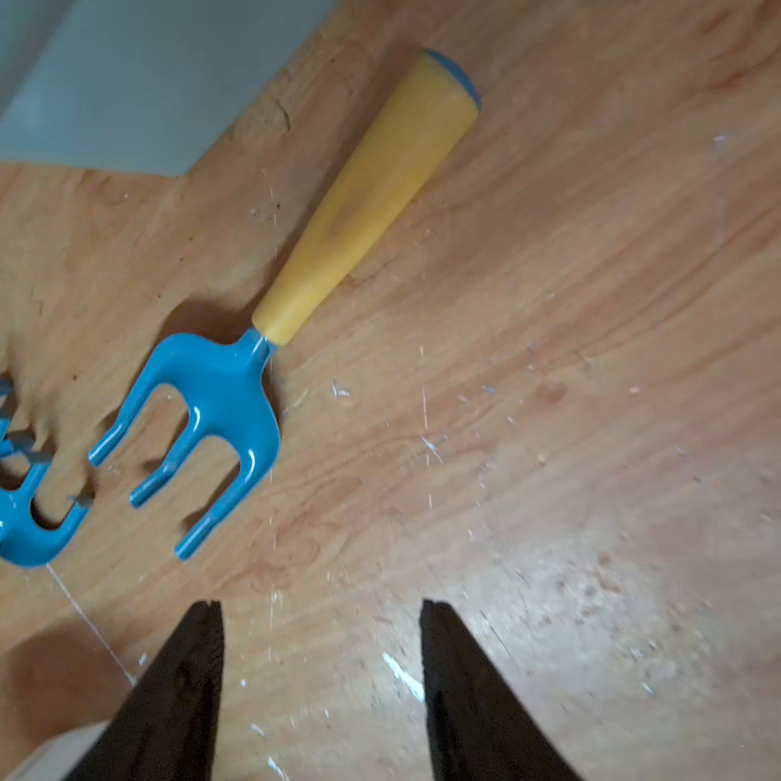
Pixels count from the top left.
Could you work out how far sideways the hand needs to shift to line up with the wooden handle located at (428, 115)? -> Measured sideways from the fingers, the position of the wooden handle located at (428, 115) is 0.028 meters right.
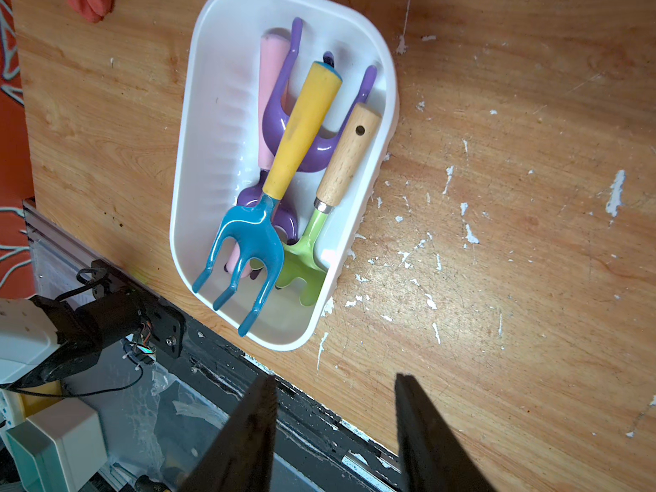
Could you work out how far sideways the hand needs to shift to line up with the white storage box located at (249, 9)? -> Measured sideways from the fingers, the position of the white storage box located at (249, 9) is 0.070 meters left.
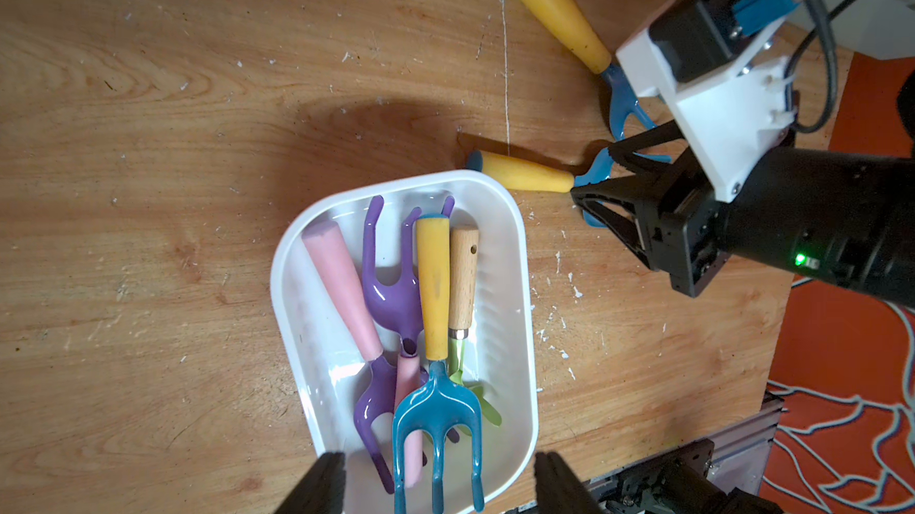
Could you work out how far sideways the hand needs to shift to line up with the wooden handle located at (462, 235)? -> Measured sideways from the fingers, the position of the wooden handle located at (462, 235) is 0.022 meters right.
